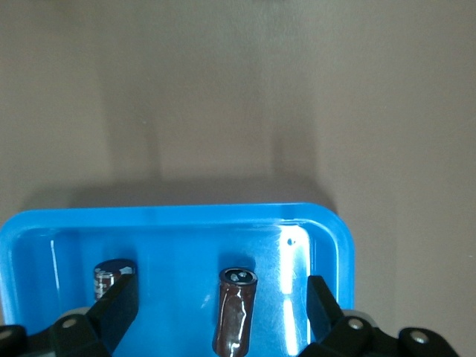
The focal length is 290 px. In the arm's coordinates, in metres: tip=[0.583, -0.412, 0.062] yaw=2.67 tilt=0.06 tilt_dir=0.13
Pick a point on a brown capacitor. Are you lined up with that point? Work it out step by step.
Brown capacitor: pixel (239, 282)
Spot straight below the gripper: (231, 249)
Offset right in the picture ~ 0.008 m
Offset up in the picture ~ -0.015 m
Picture right, in the arm's axes = (cos(yaw), sin(yaw)) = (cos(2.67), sin(2.67)) = (-0.891, 0.454)
Picture up, in the arm's axes = (-sin(yaw), cos(yaw)) = (-0.454, -0.891)
Move = offset right * picture right + offset up * picture up = 0.008 * (-0.891, 0.454) + (-0.015) * (-0.454, -0.891) = (0.000, 0.017) m
Goal = tip + move = (0.583, -0.412) + (0.000, 0.017) = (0.583, -0.395) m
Distance to move = sqrt(0.000**2 + 0.017**2) = 0.017 m
Lined up (within 0.02 m)? 0.017 < 0.02, so yes
